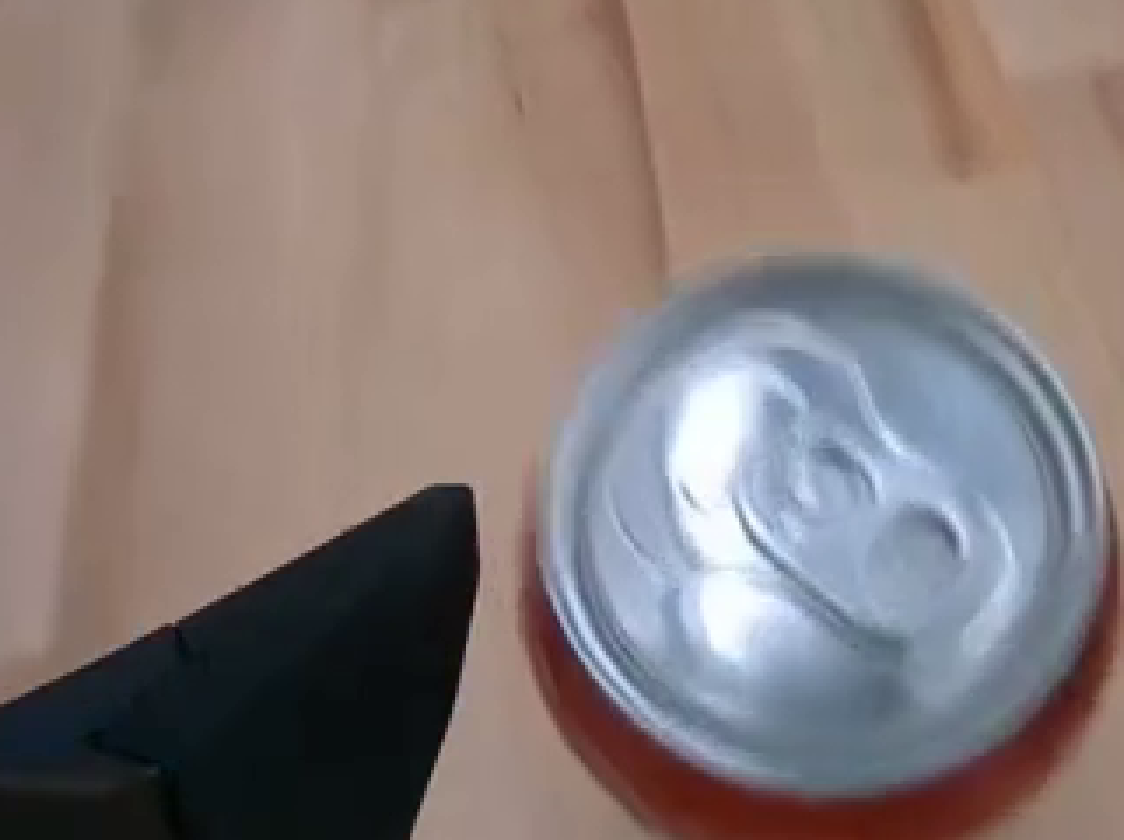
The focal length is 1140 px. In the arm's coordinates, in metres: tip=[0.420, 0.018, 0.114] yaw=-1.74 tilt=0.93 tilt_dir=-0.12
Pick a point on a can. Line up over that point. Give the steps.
Can: pixel (821, 600)
Where the gripper would land: (847, 520)
Offset right in the picture ~ -0.003 m
Offset up in the picture ~ -0.009 m
Picture right, in the arm's axes = (cos(yaw), sin(yaw)) = (cos(-1.74), sin(-1.74)) = (-0.168, -0.986)
Picture up, in the arm's axes = (-sin(yaw), cos(yaw)) = (0.986, -0.168)
Move = offset right * picture right + offset up * picture up = -0.003 * (-0.168, -0.986) + (-0.009) * (0.986, -0.168) = (-0.008, 0.004) m
New position = tip + move = (0.420, 0.018) + (-0.008, 0.004) = (0.412, 0.022) m
Length of the move = sqrt((-0.008)**2 + 0.004**2) = 0.009 m
Lined up before the move (within 0.02 m)? 0.009 < 0.02, so yes
